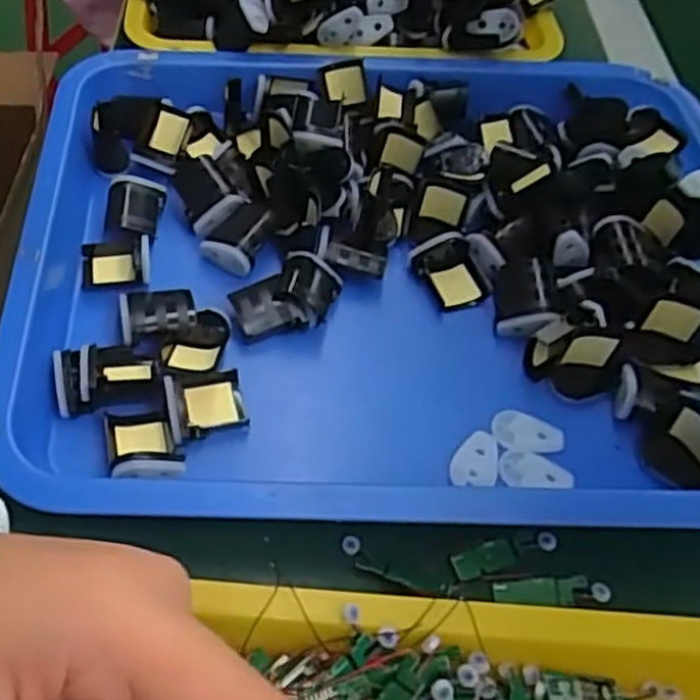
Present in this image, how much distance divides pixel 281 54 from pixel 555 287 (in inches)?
9.76

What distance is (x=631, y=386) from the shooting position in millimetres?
448

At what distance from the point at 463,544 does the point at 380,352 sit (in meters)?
0.12

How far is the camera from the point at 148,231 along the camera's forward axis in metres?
0.47

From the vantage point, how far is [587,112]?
55.6 centimetres

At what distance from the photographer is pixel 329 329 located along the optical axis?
47.0 cm

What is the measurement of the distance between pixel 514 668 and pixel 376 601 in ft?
0.21

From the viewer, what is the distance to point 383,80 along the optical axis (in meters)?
0.53

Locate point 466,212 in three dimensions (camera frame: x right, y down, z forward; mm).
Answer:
(68, -88, 494)

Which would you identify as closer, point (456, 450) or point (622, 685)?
point (622, 685)

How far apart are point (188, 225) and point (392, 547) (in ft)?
0.75

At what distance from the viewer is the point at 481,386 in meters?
0.45

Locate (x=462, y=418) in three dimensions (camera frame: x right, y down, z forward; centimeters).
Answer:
(5.6, 3.4, 43.4)

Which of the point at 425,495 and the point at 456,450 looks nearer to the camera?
the point at 425,495

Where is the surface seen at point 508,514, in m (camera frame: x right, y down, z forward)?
(0.066, 0.070, 0.368)

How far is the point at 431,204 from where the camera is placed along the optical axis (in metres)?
0.50

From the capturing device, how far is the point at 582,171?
525 millimetres

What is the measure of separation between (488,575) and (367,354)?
0.453 feet

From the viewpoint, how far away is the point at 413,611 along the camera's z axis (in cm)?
34.4

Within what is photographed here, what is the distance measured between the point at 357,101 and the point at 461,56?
0.09m
